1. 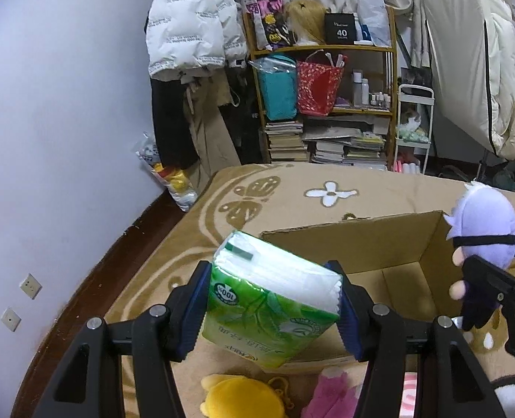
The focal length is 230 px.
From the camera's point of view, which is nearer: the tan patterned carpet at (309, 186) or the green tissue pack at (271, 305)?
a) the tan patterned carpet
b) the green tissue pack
b) the green tissue pack
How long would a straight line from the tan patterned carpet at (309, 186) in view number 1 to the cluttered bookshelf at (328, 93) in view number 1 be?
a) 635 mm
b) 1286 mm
a) 635 mm
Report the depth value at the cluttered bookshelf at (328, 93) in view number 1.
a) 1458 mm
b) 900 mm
b) 900 mm
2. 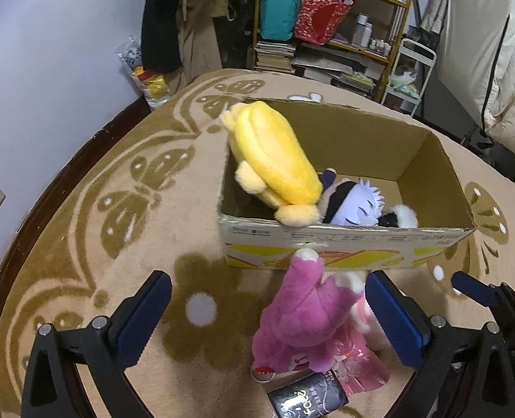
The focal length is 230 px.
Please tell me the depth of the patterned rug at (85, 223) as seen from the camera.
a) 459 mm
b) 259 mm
b) 259 mm
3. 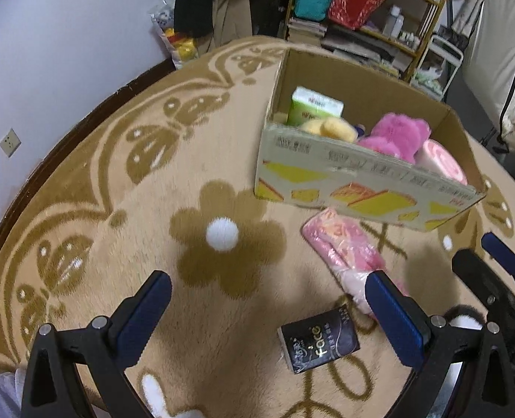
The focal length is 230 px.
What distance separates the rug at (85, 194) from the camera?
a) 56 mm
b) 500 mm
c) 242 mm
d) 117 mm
c) 242 mm
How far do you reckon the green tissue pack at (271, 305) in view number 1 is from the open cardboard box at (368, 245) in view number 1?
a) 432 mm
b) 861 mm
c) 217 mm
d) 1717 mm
c) 217 mm
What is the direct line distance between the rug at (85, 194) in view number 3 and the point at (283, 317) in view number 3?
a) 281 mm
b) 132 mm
a) 281 mm
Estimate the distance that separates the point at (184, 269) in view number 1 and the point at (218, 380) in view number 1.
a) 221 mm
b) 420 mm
a) 221 mm
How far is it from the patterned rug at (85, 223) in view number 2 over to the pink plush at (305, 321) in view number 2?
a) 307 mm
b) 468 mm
a) 307 mm
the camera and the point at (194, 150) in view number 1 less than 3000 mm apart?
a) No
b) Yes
b) Yes
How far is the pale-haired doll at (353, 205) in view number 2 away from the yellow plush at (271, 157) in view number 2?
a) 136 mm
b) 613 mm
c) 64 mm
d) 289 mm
a) 136 mm
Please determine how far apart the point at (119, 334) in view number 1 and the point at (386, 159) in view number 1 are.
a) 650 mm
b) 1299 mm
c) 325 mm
b) 1299 mm
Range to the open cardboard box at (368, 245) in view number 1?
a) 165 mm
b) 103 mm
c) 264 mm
c) 264 mm
